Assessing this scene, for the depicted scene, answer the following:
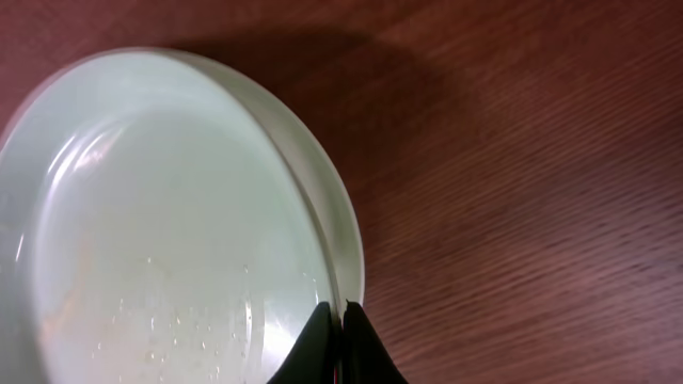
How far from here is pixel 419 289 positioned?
0.162m

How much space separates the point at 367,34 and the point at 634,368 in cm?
18.8

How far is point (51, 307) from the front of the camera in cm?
16.0

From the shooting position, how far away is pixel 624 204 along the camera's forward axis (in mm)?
142

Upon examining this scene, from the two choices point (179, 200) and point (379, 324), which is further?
point (379, 324)

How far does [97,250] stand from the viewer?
0.148m

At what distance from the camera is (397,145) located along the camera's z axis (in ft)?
0.499

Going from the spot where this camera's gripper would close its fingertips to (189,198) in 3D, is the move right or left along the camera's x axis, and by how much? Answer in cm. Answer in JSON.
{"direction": "left", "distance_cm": 5.7}

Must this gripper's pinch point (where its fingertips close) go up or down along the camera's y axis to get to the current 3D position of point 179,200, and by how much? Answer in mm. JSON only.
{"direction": "up", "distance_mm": 31}

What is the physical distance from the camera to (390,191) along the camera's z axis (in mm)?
156

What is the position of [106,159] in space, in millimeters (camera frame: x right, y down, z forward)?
(-95, -13, 140)

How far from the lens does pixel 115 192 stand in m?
0.142

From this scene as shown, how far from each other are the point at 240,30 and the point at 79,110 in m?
0.073

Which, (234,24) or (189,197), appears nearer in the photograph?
(189,197)

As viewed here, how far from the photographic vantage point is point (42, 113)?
5.34 inches

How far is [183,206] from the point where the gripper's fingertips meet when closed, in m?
0.078

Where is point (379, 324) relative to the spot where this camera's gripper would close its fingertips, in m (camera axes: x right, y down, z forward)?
(0.020, 0.030, 0.073)

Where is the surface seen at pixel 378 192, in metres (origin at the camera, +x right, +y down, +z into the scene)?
(0.018, 0.001, 0.157)

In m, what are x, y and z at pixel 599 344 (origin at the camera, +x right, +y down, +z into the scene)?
(0.117, 0.069, 0.153)

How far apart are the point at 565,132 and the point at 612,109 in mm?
19

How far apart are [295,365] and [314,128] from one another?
0.367ft

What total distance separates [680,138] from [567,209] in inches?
1.89

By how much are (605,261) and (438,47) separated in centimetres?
11.6

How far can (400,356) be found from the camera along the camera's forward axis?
0.169m
